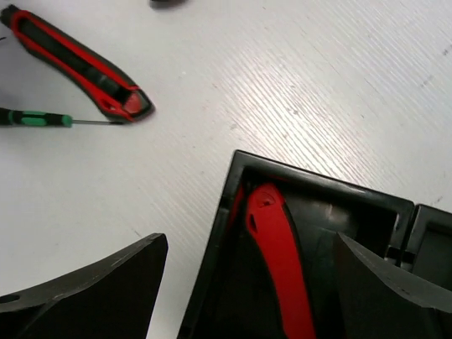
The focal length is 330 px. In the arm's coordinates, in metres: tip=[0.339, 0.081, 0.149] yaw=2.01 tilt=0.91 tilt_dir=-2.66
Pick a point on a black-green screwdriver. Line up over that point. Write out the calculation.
Black-green screwdriver: pixel (4, 117)
Going straight down, the gripper lands at: (261, 232)
Error right in the picture ≈ -0.235 m
Error up in the picture ≈ 0.098 m
Picture right, in the arm's axes = (cos(yaw), sin(yaw)) = (cos(2.01), sin(2.01)) = (-0.425, 0.905)
Picture up, in the arm's axes = (-sin(yaw), cos(yaw)) = (-0.905, -0.425)
Move = error right × picture right + error up × picture up = -0.235 × (-0.425, 0.905) + 0.098 × (-0.905, -0.425) = (0.011, -0.254) m
Target = tip + move = (0.339, 0.081) + (0.011, -0.254) = (0.350, -0.173) m
Length of the move = √(0.011² + (-0.254)²) = 0.254 m
Lined up to begin with (within 0.02 m)? 0.254 ≥ 0.02, so no
